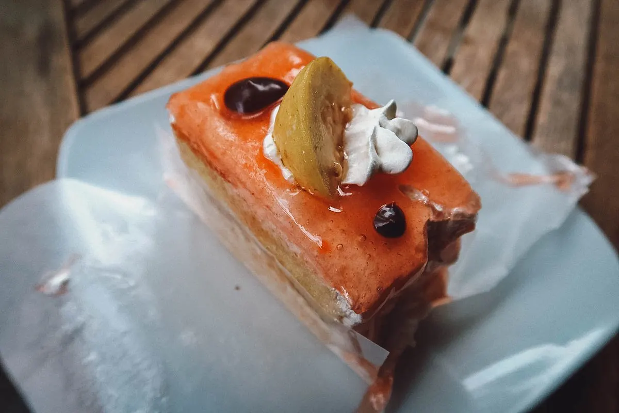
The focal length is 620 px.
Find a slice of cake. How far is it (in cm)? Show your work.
Pixel: (328, 186)
Edges: (212, 77), (445, 298)
Span in the image = sqrt((445 - 212)^2 + (298 - 77)^2) = 321 px
Physical span: about 9.4 cm
Distance from the camera = focal length * physical span / span in the image = 620 * 9.4 / 321 = 18.2 cm
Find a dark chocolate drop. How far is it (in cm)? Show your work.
Pixel: (254, 94)
Edges: (223, 101), (288, 86)
Span in the image = sqrt((288 - 223)^2 + (101 - 86)^2) = 67 px
Physical span: about 2.1 cm
Distance from the camera = focal length * physical span / span in the image = 620 * 2.1 / 67 = 19.4 cm
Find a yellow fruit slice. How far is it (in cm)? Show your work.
Pixel: (315, 126)
Edges: (310, 191), (319, 58)
Span in the image = sqrt((319 - 310)^2 + (191 - 58)^2) = 133 px
Physical span: about 3.7 cm
Distance from the camera = focal length * physical span / span in the image = 620 * 3.7 / 133 = 17.2 cm
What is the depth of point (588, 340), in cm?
19.4
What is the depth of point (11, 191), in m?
0.232
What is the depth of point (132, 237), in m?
0.221
